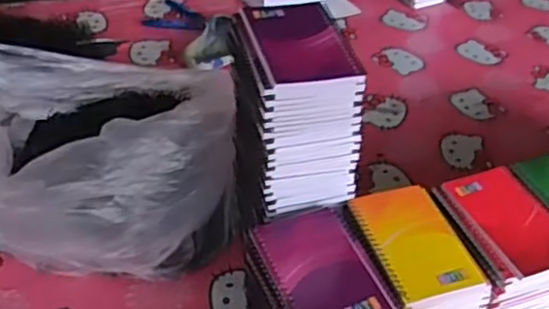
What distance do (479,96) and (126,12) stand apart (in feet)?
2.10

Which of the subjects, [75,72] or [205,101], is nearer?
[205,101]

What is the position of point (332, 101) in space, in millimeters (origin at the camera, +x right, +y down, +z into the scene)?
(50, -47, 584)

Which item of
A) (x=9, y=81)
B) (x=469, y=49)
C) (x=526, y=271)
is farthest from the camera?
(x=469, y=49)

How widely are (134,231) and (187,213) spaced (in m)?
0.06

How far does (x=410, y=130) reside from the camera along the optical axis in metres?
0.98

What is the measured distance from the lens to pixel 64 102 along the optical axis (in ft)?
2.88

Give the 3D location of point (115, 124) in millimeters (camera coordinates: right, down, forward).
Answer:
(-158, -31, 686)

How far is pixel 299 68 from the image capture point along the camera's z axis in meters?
0.57

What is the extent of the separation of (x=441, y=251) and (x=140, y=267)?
0.31 meters

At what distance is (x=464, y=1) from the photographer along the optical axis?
132.1cm

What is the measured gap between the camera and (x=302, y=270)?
590mm

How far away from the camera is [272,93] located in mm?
559

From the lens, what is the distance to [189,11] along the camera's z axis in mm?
1231

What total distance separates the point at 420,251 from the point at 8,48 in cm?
56.8

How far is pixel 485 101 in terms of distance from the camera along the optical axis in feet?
3.44

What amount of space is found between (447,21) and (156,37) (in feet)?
1.81

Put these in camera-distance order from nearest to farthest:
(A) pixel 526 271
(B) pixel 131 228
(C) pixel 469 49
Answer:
(A) pixel 526 271, (B) pixel 131 228, (C) pixel 469 49

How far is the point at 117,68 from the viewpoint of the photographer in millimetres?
888

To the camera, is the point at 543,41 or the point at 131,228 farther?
the point at 543,41

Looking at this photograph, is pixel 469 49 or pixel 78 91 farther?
pixel 469 49

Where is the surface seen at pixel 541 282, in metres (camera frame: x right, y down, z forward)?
(0.259, 0.124, 0.647)

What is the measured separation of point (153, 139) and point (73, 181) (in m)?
0.09
